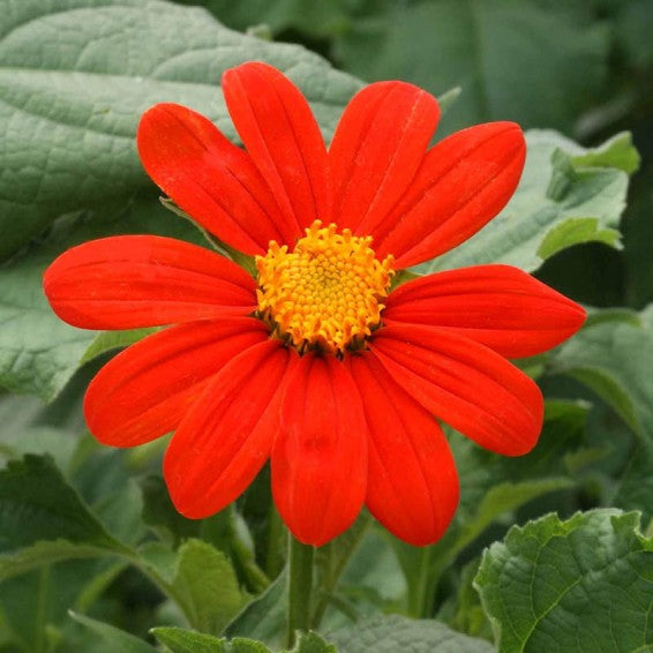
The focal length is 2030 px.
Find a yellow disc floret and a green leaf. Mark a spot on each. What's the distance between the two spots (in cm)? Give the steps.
Yellow disc floret: at (323, 290), depth ≈ 28.5 cm
Green leaf: at (553, 204), depth ≈ 33.8 cm
Offset across the image ≈ 4.1 cm
Depth offset = 33.8 − 28.5 = 5.3 cm
Straight-line distance = √(offset across the image² + depth offset²) = √(4.1² + 5.3²) = 6.7 cm
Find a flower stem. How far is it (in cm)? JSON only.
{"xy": [299, 587], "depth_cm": 29.3}
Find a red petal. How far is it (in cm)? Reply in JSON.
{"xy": [144, 284], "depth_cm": 27.4}
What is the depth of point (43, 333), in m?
0.31
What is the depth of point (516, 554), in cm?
28.9
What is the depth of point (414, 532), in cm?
26.4
